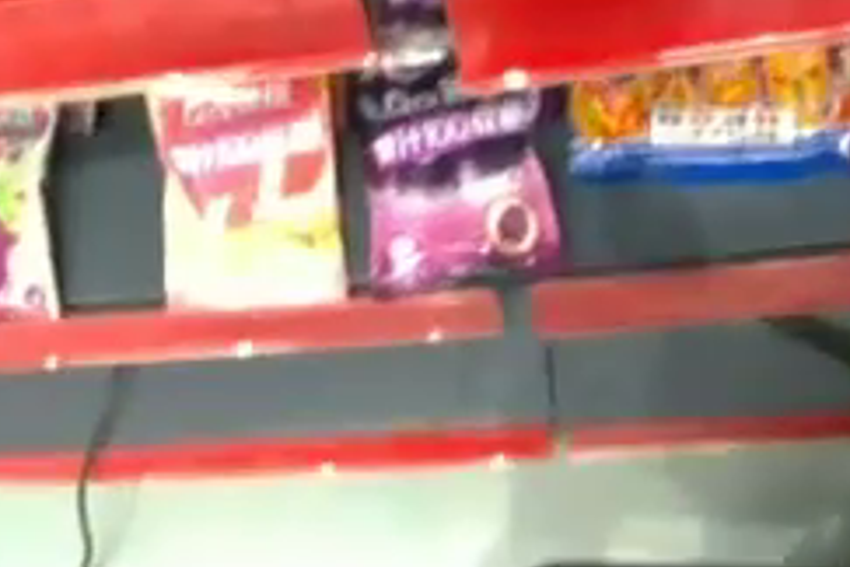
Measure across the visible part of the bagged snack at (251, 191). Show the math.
Physical size ≈ 10.4 cm
Edge pixels: (165, 199), (333, 185)
Size in the image = √((333 - 165)² + (199 - 185)²) = 169 px
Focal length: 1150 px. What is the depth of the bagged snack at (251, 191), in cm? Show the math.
Depth = focal length · physical size / size in the image = 1150 · 10.4 / 169 = 70.8 cm
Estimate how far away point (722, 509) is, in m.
1.014
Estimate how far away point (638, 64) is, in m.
0.282
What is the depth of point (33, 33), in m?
0.305
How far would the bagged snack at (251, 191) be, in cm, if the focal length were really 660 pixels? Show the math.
Depth = focal length · physical size / size in the image = 660 · 10.4 / 169 = 40.6 cm
